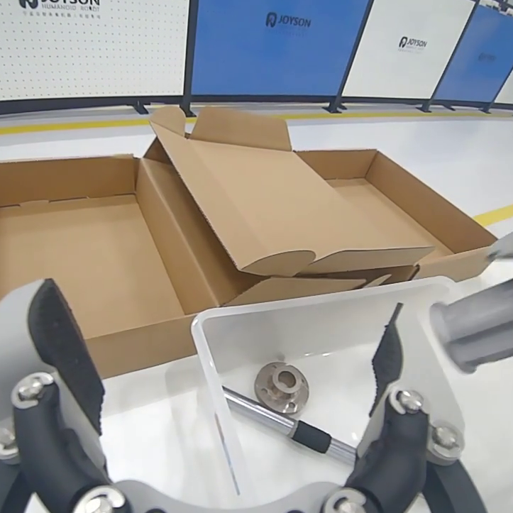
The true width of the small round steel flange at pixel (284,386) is 5.6 cm.
